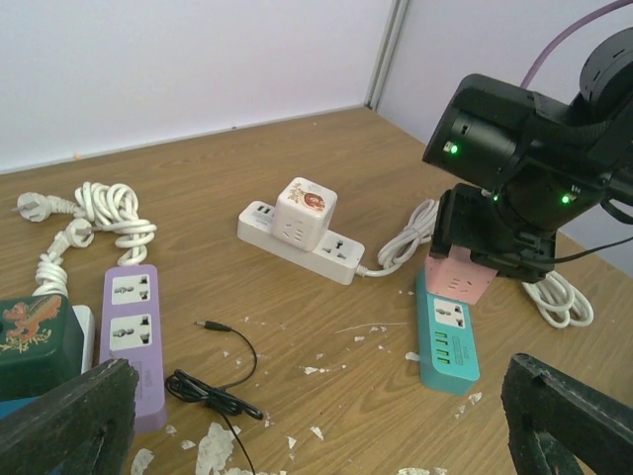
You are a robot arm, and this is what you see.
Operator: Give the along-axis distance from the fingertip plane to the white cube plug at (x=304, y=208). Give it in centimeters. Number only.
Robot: 32.1
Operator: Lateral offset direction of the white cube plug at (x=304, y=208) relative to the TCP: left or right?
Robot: left
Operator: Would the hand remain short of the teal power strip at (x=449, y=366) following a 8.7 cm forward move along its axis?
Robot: Yes
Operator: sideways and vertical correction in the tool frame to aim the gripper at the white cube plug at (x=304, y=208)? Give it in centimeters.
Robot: left: 1.3, down: 7.6
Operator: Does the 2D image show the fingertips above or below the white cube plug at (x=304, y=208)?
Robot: Below
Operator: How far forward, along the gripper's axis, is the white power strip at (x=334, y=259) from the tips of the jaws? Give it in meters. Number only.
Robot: 0.331
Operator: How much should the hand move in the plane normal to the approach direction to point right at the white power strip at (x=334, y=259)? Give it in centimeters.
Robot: right: 2.2, down: 14.4
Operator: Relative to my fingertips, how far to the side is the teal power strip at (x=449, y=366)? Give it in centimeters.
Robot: right: 13.0
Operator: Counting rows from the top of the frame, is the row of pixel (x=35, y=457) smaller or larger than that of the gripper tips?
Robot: Larger
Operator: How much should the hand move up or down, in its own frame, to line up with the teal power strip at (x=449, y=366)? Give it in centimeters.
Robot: down: 20.0
